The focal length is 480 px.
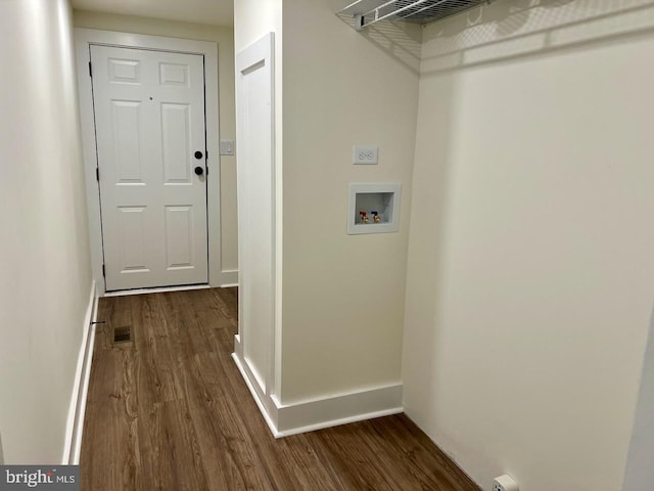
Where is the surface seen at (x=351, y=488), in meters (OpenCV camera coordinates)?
(0.10, 0.97, 1.93)

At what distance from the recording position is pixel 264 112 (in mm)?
2232

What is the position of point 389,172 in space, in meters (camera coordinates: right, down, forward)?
(0.29, -0.34, 2.23)

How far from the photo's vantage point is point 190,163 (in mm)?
4250

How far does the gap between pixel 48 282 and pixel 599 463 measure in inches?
75.1

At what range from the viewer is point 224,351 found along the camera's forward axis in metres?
3.15

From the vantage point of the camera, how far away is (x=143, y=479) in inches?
76.5

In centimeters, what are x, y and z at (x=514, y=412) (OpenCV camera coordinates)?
(69, 61, 176)

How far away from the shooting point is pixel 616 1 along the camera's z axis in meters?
1.33

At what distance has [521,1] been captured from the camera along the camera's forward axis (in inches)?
64.2

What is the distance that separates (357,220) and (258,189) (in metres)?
0.54

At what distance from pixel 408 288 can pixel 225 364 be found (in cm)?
130

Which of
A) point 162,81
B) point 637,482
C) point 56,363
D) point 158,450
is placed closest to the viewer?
point 637,482

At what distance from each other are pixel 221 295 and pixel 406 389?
2.33 meters

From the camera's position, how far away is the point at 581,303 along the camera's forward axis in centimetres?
148

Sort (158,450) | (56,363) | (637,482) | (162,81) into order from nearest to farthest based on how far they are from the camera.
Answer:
(637,482)
(56,363)
(158,450)
(162,81)

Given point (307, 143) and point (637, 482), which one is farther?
point (307, 143)

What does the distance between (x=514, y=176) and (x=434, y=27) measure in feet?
2.68

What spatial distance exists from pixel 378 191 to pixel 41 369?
1.49 m

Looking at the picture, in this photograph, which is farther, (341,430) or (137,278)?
(137,278)

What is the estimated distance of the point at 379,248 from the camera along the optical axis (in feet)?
7.52

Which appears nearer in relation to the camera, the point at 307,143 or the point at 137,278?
the point at 307,143

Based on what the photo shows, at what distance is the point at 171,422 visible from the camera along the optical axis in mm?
2334
